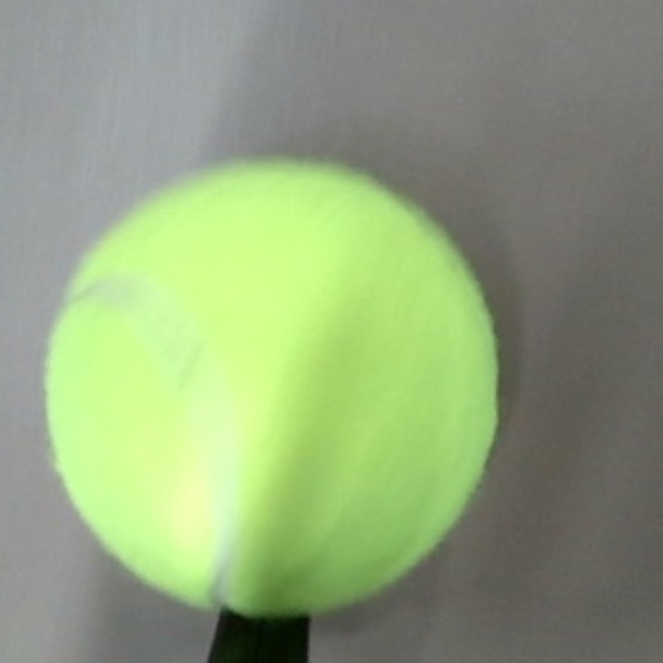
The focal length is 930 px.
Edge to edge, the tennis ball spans 68mm.
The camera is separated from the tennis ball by 124mm.
